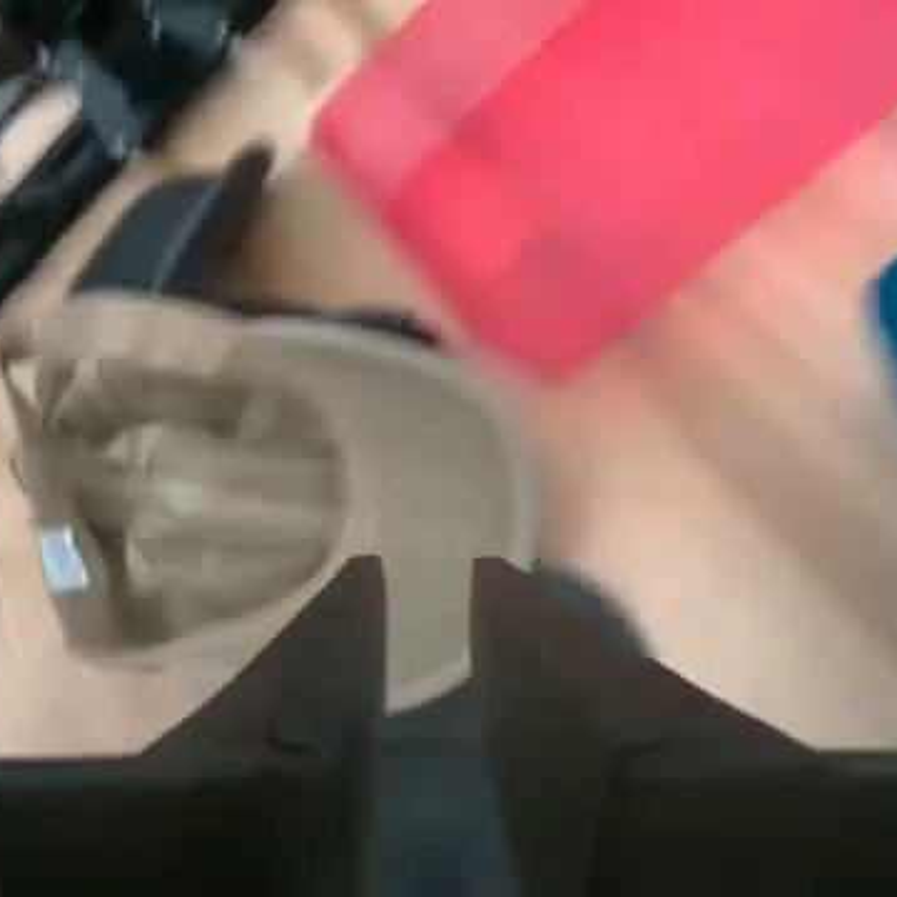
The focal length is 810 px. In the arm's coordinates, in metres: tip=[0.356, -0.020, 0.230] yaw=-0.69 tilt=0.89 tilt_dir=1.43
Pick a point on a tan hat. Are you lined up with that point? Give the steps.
Tan hat: at (237, 474)
Spot straight below the gripper: (735, 705)
Gap right in the picture ≈ -0.189 m
Gap up in the picture ≈ 0.106 m
Picture right, in the arm's axes = (cos(yaw), sin(yaw)) = (cos(-0.69), sin(-0.69)) = (0.771, -0.637)
Picture up, in the arm's axes = (-sin(yaw), cos(yaw)) = (0.637, 0.771)
Move = gap right · picture right + gap up · picture up = -0.189 · (0.771, -0.637) + 0.106 · (0.637, 0.771) = (-0.078, 0.202) m
Goal = tip + move = (0.356, -0.020) + (-0.078, 0.202) = (0.278, 0.182) m
Distance to move = √((-0.078)² + 0.202²) = 0.217 m
Lined up (within 0.02 m)? 0.217 ≥ 0.02, so no
